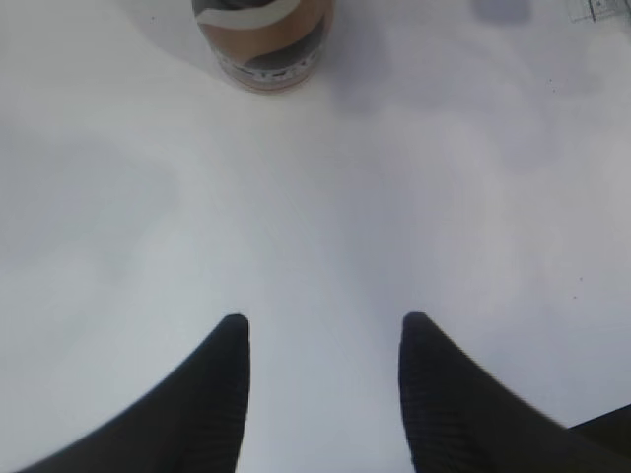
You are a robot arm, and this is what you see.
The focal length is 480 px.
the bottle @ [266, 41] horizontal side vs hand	Left
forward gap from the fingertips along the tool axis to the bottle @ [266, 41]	9.6 centimeters
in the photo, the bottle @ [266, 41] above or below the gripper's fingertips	Above
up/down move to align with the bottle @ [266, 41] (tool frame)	Up 7.0 centimeters
